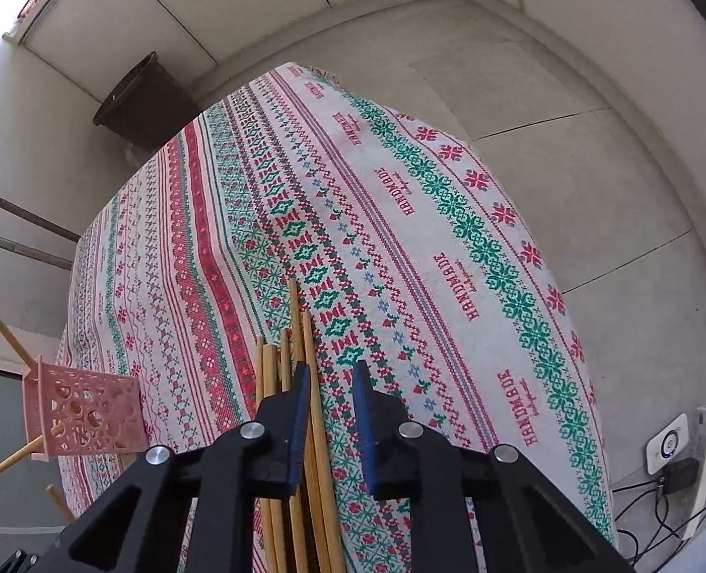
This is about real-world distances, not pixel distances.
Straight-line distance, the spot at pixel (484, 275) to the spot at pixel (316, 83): 0.228 m.
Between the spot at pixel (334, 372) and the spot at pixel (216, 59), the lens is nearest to the spot at pixel (334, 372).
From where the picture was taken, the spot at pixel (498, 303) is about 0.148 m away.
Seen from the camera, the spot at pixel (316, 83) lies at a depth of 0.245 m.
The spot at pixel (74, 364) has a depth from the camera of 0.273 m.
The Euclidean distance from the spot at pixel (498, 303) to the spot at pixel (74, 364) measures 0.463 m.
